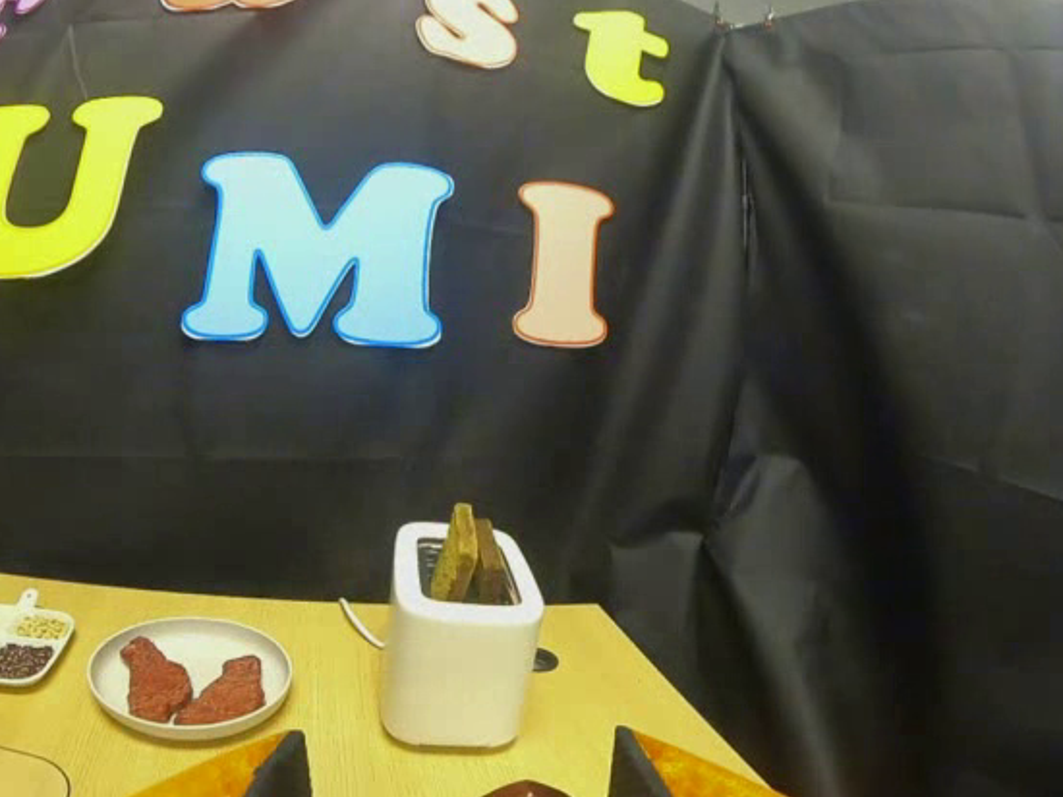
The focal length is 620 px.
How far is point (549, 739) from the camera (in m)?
0.524
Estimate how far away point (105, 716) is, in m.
0.461
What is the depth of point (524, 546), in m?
1.008
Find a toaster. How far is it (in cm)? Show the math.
Location: (459, 647)
Endpoints: (388, 630), (536, 643)
Span in pixels = sqrt((536 - 388)^2 + (643 - 630)^2) = 149 px
Real span: about 11.8 cm
Depth = focal length * real span / span in pixels = 620 * 11.8 / 149 = 49.1 cm
